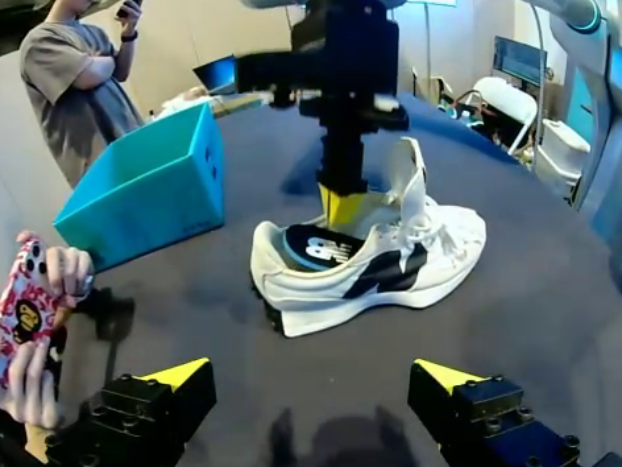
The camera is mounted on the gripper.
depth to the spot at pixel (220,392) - 0.252 metres
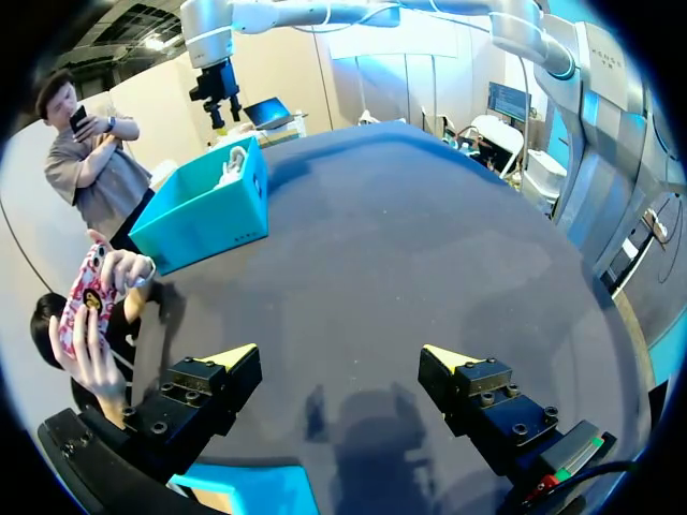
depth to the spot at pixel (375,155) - 0.655 metres
